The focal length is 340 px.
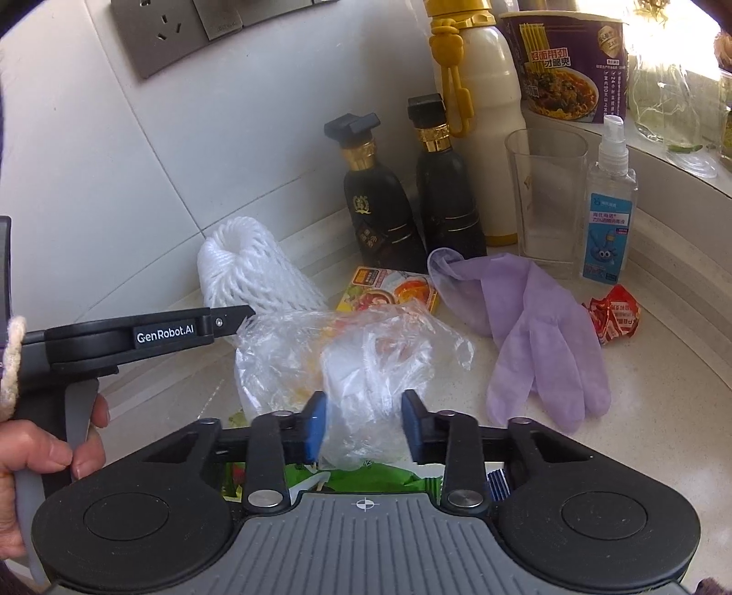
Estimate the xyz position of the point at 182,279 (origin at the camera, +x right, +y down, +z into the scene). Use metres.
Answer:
(-0.176, -0.033, 0.287)

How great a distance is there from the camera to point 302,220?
304 millimetres

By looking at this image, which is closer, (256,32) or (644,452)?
(644,452)

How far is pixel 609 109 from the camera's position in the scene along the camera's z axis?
0.671 feet

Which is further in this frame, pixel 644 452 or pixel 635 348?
pixel 635 348

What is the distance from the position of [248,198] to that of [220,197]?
0.97 inches

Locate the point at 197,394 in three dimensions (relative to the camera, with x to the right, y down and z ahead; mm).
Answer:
(-165, 77, 291)

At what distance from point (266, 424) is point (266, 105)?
0.833ft

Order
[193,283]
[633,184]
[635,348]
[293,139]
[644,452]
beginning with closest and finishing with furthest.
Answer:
1. [644,452]
2. [633,184]
3. [635,348]
4. [293,139]
5. [193,283]

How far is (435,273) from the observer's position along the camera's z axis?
10.47 inches

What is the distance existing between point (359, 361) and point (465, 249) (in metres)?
0.17

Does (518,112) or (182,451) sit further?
(518,112)

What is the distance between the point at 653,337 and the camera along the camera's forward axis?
0.19m

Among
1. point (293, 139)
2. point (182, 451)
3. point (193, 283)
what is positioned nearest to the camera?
point (182, 451)

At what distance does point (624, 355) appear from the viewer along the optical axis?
0.635ft

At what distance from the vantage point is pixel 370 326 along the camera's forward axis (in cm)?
16.1

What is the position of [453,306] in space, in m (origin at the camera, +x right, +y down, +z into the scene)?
(0.065, -0.006, 0.257)

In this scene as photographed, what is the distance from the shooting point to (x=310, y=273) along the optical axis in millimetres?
324

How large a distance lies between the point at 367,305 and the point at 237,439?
195 mm

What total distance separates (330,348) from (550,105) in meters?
0.29

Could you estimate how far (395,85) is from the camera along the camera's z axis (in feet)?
0.84

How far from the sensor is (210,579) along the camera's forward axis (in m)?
0.03

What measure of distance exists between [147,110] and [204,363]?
0.805 feet
